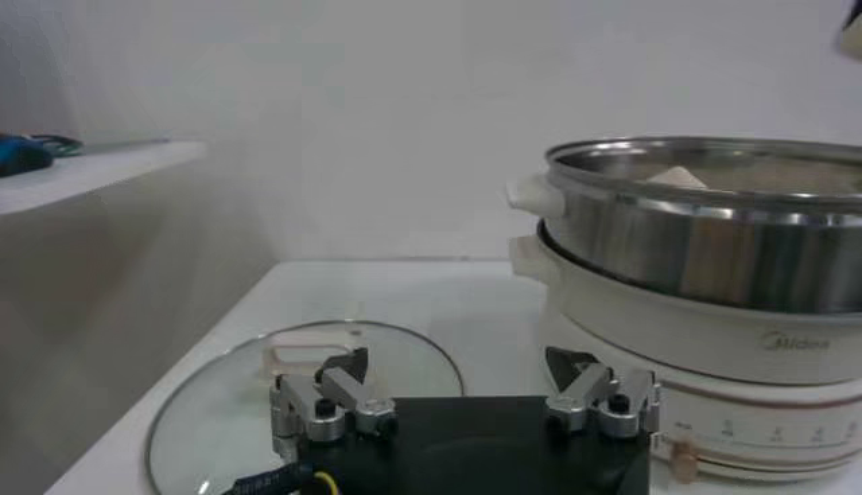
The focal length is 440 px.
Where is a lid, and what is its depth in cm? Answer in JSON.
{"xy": [208, 443], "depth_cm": 37.3}
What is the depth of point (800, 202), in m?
0.245
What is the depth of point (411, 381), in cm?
44.9
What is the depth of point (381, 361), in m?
0.483
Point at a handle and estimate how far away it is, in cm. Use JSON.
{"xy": [534, 197], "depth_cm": 36.6}
